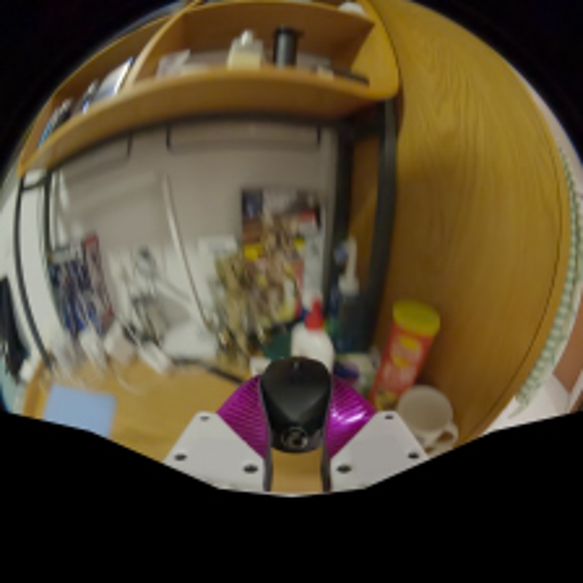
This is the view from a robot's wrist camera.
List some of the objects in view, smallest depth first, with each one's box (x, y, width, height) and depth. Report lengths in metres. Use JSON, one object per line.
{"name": "red canister with yellow lid", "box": [370, 299, 70, 112], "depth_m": 0.250}
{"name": "white mug", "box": [396, 385, 62, 73], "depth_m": 0.266}
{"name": "white bottle with red cap", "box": [292, 299, 44, 73], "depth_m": 0.339}

